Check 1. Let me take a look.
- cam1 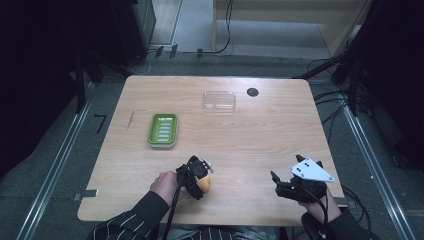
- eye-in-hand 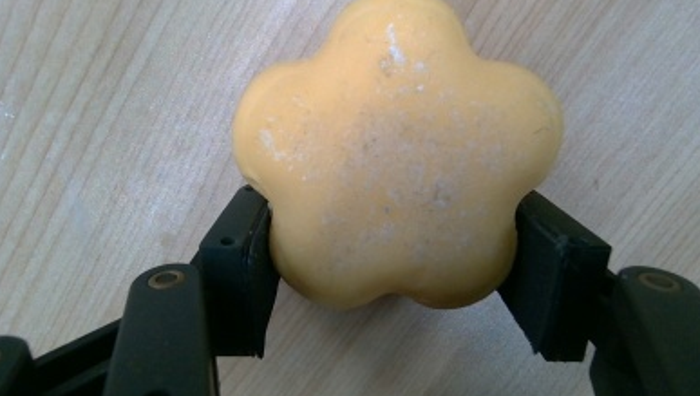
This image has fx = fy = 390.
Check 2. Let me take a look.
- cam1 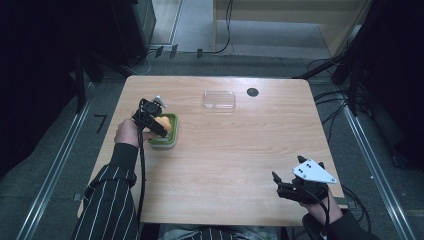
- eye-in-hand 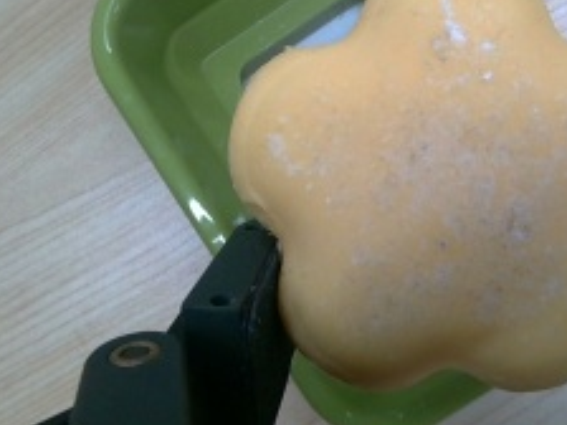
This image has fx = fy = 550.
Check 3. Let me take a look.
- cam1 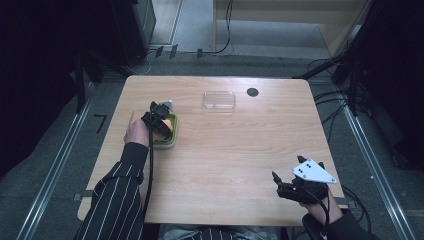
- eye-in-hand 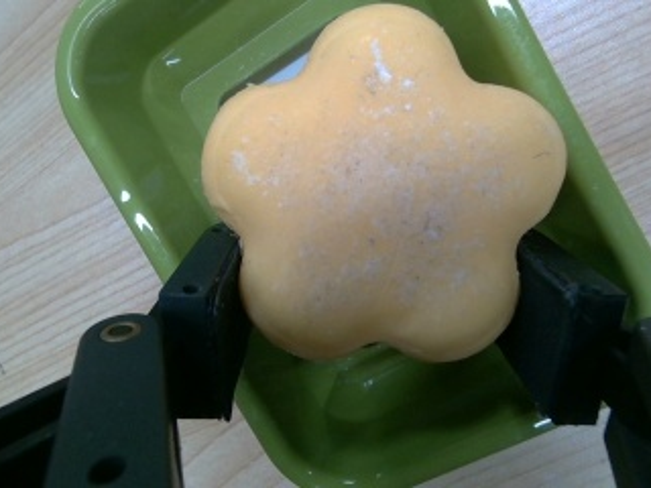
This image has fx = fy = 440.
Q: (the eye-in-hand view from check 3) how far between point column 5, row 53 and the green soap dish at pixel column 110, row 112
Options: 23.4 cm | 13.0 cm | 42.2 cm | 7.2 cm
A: 7.2 cm
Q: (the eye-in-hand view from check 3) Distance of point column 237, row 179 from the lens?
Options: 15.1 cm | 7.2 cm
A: 7.2 cm
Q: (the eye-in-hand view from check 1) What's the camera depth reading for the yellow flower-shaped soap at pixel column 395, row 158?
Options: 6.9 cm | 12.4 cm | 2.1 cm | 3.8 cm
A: 6.9 cm
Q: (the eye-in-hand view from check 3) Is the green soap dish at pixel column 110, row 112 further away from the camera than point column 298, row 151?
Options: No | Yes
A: Yes
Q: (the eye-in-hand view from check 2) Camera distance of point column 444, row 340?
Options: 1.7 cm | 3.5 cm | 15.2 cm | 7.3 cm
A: 7.3 cm
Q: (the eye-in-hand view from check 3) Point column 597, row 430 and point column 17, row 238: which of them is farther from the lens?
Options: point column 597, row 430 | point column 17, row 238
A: point column 17, row 238
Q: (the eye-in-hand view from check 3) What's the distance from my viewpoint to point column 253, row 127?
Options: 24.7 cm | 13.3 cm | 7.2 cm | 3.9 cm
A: 7.2 cm
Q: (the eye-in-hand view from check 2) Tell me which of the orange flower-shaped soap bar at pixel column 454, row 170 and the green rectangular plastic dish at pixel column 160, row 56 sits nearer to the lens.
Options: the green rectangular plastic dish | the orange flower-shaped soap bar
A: the orange flower-shaped soap bar
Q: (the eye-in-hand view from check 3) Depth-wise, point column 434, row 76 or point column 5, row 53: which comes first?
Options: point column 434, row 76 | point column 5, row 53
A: point column 434, row 76
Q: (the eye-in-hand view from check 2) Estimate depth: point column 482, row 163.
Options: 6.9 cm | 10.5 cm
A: 6.9 cm
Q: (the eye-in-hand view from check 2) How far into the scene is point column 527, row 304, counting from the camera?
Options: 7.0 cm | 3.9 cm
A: 7.0 cm
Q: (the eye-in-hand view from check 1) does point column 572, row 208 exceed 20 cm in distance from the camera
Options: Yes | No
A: No
